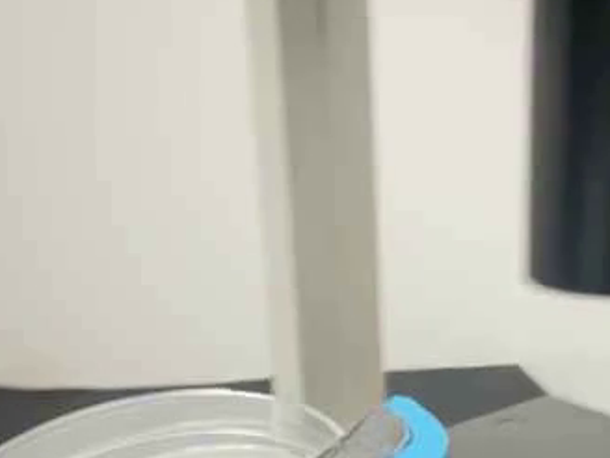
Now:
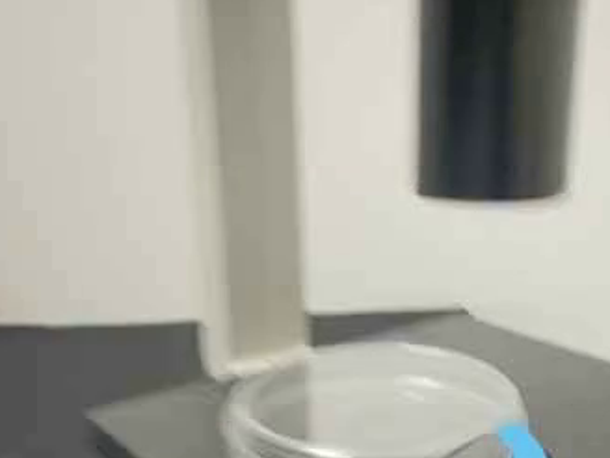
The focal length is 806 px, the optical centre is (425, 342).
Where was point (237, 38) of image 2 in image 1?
[312, 104]
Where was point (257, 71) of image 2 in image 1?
[333, 138]
